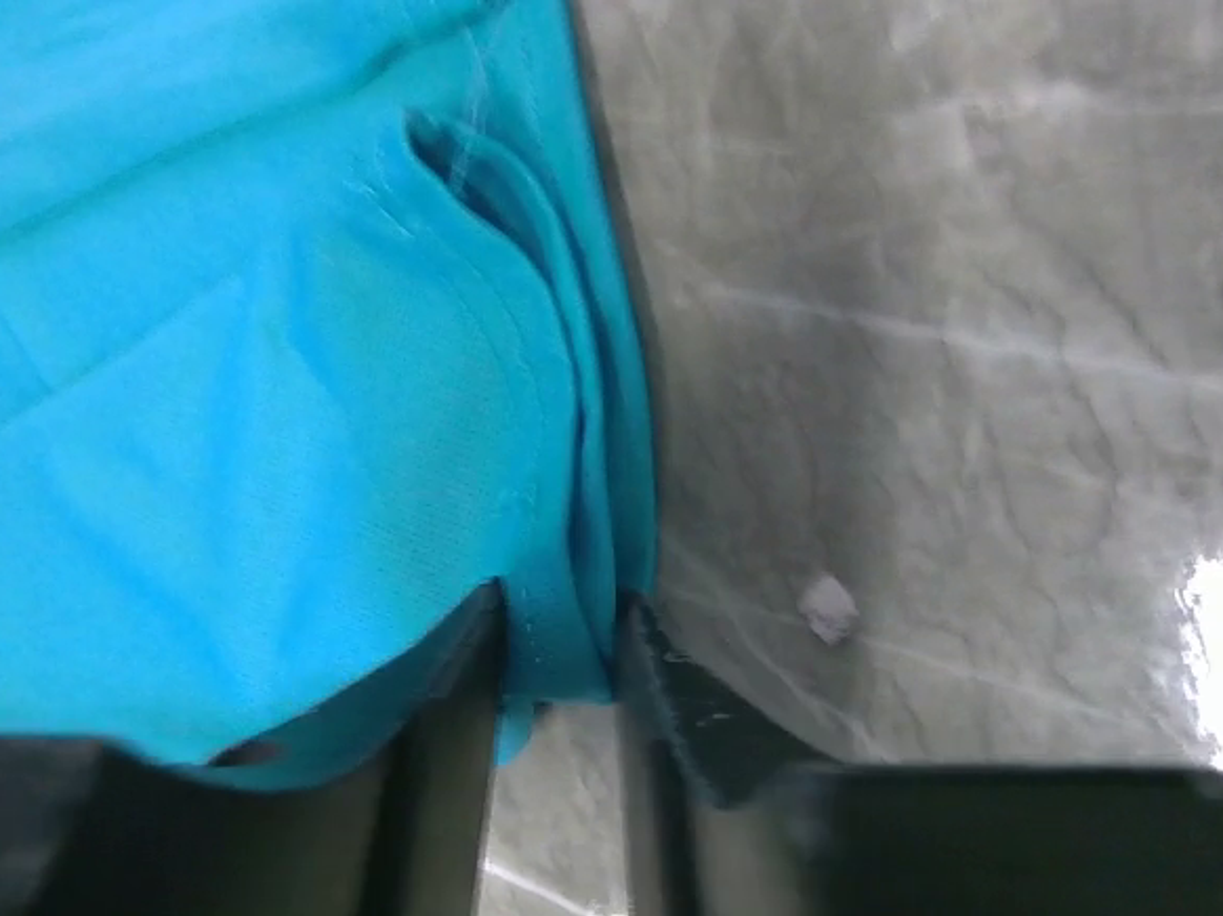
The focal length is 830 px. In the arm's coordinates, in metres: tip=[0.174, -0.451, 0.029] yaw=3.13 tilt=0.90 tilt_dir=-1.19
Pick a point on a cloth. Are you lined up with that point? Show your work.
Cloth: pixel (284, 377)
Where the gripper would land if it went straight down: (559, 607)
Gap right in the image ≈ -0.069 m
Gap up in the image ≈ 0.043 m
Image right, in the arm's axes = (cos(yaw), sin(yaw)) = (cos(3.13), sin(3.13)) = (-1.000, 0.012)
Image up, in the arm's axes = (-sin(yaw), cos(yaw)) = (-0.012, -1.000)
Move = gap right · image right + gap up · image up = -0.069 · (-1.000, 0.012) + 0.043 · (-0.012, -1.000) = (0.068, -0.044) m
Target = tip + move = (0.174, -0.451) + (0.068, -0.044) = (0.242, -0.495) m
Distance to move = √(0.068² + (-0.044)²) = 0.081 m
Lined up (within 0.02 m)? 0.081 ≥ 0.02, so no
